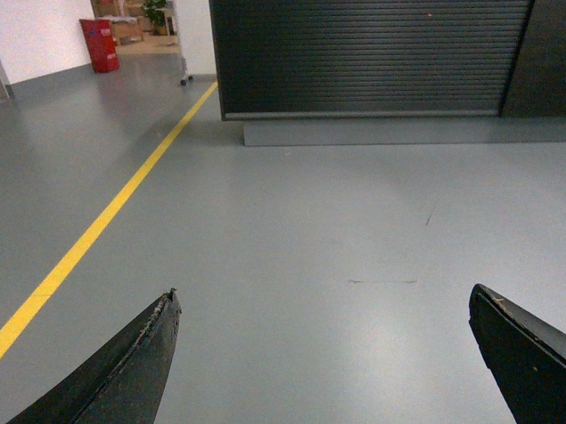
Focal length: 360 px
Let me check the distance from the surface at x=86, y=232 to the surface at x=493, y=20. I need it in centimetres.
180.7 centimetres
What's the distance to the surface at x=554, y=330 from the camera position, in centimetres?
7.5 centimetres
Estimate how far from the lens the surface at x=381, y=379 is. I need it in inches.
27.5 inches
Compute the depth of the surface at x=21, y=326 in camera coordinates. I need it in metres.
0.835 metres
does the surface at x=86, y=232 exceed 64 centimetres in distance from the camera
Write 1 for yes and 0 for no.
1
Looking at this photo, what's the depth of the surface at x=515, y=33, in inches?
60.4 inches
